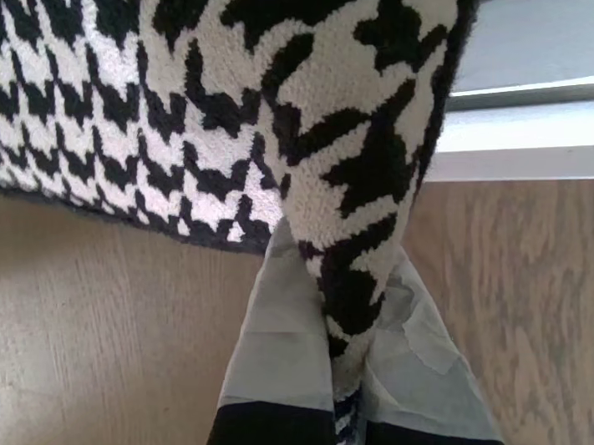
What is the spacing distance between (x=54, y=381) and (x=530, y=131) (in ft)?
1.763

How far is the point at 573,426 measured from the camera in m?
0.326

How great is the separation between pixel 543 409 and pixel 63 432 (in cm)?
50.6

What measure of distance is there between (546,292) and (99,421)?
0.455 meters

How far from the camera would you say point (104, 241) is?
48.1cm

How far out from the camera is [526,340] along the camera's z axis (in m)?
0.330

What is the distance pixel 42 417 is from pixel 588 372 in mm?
567

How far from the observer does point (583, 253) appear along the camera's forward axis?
1.009 feet

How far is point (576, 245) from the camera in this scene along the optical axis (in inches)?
12.13

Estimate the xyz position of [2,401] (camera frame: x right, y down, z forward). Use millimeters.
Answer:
(-365, 221, 644)

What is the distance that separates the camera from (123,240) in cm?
47.0

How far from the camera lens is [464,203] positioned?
33.2 cm

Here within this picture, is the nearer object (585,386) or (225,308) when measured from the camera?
(585,386)

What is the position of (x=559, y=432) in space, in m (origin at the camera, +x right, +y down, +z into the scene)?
(0.163, 0.130, 0.331)

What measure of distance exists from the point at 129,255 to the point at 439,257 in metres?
0.267

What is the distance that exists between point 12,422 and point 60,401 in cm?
12.1

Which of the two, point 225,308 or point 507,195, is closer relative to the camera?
point 507,195

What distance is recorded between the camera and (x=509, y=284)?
32.9cm

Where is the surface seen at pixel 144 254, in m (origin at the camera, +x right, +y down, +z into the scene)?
(-0.130, 0.028, 0.460)

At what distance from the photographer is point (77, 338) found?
1.755ft
